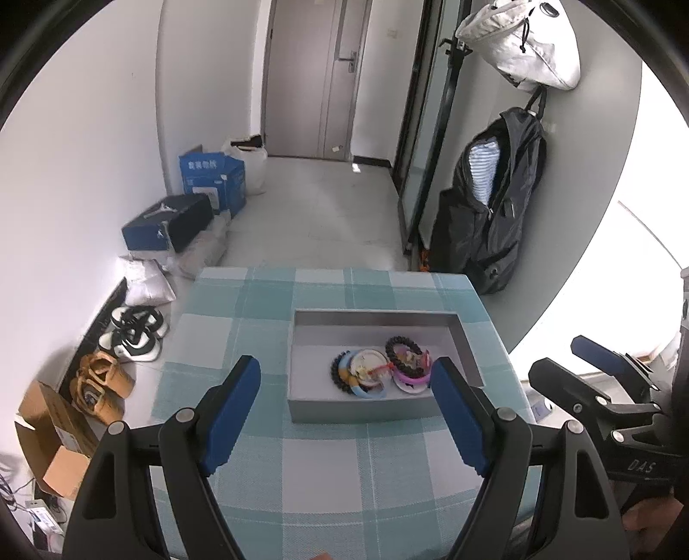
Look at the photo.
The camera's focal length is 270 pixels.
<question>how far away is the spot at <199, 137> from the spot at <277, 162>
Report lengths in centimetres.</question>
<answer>95 cm</answer>
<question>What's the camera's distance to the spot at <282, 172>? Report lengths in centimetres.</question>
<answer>190 cm</answer>
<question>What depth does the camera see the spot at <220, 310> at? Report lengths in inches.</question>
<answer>13 in</answer>
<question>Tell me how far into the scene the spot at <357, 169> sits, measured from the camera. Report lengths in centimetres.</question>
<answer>214 cm</answer>
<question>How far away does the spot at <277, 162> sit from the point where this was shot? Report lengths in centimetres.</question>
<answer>207 cm</answer>
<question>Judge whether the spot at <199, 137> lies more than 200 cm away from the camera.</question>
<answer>no</answer>
